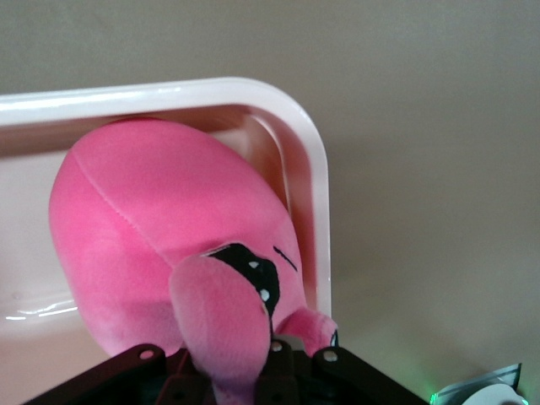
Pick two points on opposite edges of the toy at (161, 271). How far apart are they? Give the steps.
Actual size ≈ 12.8 cm
Endpoints: (79, 306), (288, 217)
Size in the image = √((288 − 79)² + (306 − 217)²) = 227 px
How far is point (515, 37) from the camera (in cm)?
38.1
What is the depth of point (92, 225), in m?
0.169
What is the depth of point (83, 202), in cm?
16.9
